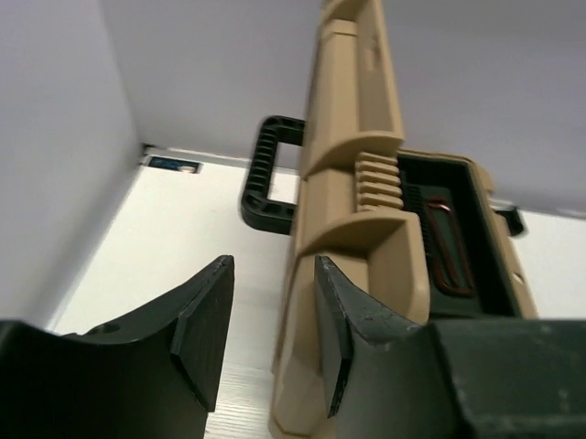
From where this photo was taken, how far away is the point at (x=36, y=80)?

47.3 cm

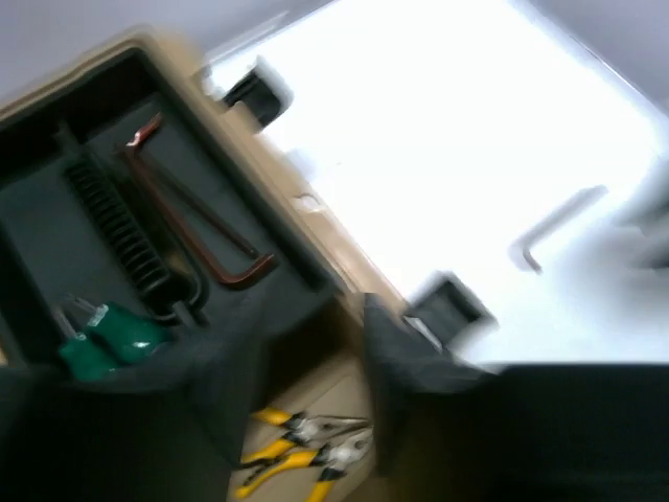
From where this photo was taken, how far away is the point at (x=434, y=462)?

6.7 cm

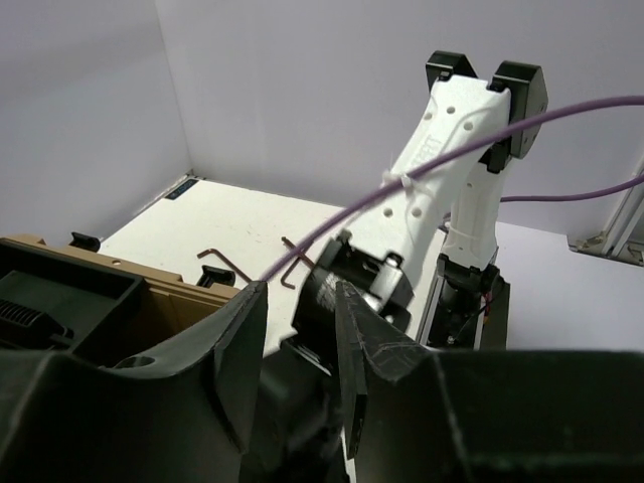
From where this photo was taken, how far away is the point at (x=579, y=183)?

76.4 cm

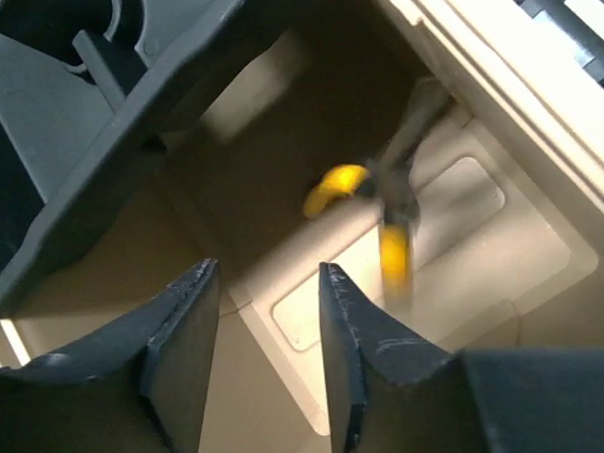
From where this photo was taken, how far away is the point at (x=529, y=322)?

25.0 cm

